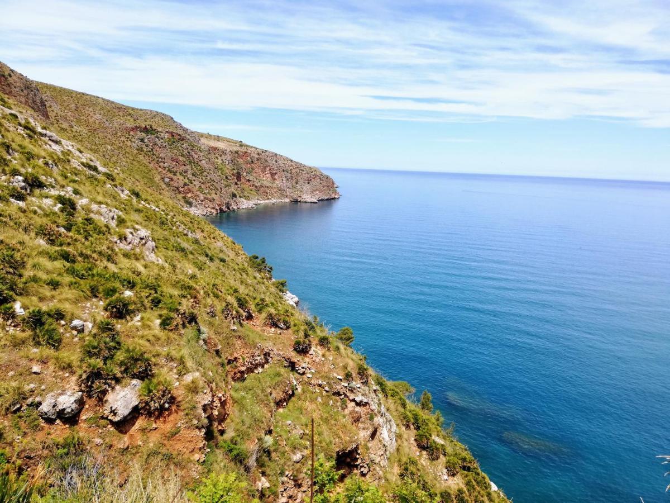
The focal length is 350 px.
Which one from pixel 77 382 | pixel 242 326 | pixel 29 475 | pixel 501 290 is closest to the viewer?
pixel 29 475

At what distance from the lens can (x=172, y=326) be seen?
18016mm

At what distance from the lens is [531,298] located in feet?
225

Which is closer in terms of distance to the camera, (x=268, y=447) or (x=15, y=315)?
(x=15, y=315)

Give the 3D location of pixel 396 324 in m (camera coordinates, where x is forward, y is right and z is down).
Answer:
(57.44, 9.92, 11.82)

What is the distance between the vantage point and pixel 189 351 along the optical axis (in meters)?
17.2

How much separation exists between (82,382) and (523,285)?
78958 mm

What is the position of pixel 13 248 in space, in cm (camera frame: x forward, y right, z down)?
(1644, -1492, -14)

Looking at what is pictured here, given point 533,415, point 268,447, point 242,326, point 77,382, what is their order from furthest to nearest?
point 533,415, point 242,326, point 268,447, point 77,382

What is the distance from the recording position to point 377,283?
74062 mm

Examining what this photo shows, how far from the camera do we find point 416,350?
51125mm

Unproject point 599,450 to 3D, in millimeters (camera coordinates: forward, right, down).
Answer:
(36656, 27438, 20557)

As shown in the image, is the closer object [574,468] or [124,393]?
[124,393]

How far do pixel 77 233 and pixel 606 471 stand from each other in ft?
162

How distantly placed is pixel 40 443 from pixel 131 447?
2815 mm

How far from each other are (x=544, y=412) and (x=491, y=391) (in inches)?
232

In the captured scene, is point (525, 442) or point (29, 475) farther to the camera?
point (525, 442)

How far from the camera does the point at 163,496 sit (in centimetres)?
1036

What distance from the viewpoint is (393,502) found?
20312 millimetres

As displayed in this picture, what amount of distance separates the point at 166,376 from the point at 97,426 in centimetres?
288

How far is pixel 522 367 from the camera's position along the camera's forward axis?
159 feet

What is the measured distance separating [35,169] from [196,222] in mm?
25569

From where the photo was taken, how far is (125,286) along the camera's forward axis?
61.4ft
